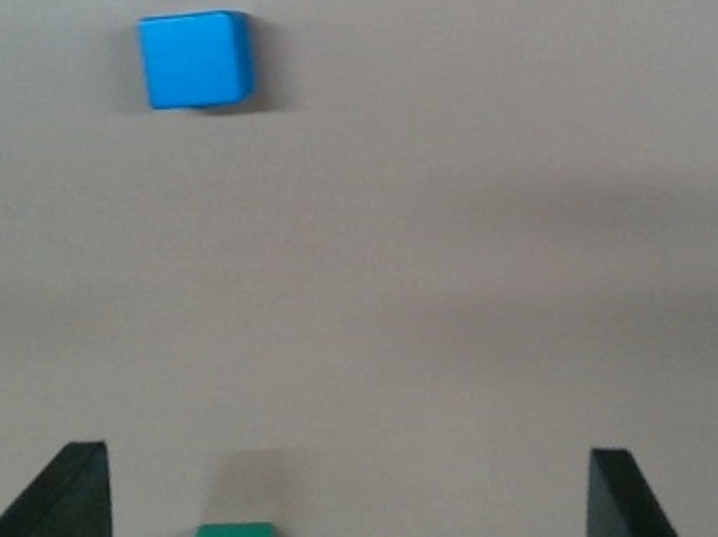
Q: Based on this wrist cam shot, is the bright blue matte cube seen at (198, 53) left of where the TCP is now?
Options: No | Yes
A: Yes
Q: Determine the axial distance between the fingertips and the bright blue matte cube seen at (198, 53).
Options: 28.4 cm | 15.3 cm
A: 28.4 cm
